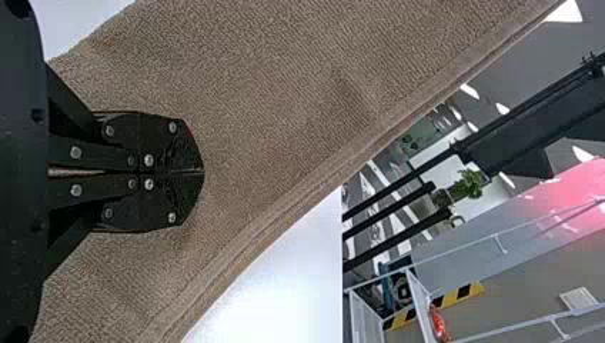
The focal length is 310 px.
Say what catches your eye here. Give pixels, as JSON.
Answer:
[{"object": "towel", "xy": [286, 92]}]

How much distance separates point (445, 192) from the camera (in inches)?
363.14

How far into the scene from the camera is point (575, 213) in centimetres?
184.2

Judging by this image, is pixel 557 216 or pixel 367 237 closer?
pixel 557 216

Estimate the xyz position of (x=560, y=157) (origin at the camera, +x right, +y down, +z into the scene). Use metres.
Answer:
(3.971, -0.193, 4.819)

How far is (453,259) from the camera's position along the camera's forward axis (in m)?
2.144

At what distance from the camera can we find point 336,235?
1.588 feet

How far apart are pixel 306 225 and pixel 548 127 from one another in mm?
1793

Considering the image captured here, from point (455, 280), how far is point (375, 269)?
0.749m

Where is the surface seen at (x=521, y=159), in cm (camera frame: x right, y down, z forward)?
(120.6, -6.1, 172.9)

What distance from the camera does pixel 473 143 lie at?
178.2cm

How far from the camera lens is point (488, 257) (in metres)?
2.003

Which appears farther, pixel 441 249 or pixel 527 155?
pixel 441 249

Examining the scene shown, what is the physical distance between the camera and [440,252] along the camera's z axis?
234.4 centimetres

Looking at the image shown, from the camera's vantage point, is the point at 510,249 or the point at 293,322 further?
the point at 510,249

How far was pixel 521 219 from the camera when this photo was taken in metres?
2.085

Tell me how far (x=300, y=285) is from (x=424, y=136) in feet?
24.303

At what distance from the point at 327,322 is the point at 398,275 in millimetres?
2342
